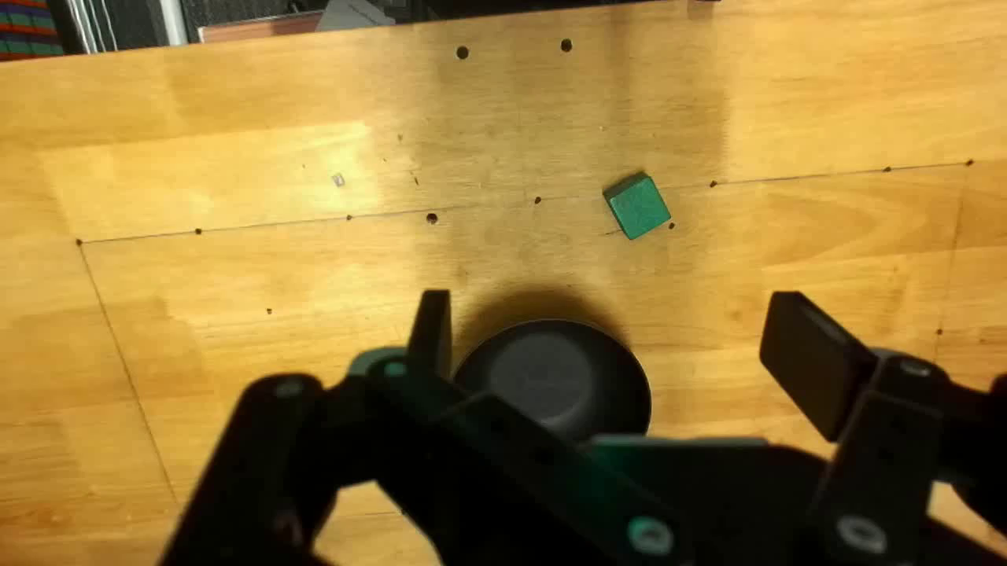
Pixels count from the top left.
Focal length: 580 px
Input: How wide must the gripper open to fit around the green block at (639, 206)?
Output: 42 millimetres
Input: What's the camera depth reading for the black bowl at (547, 376)?
Output: 541 millimetres
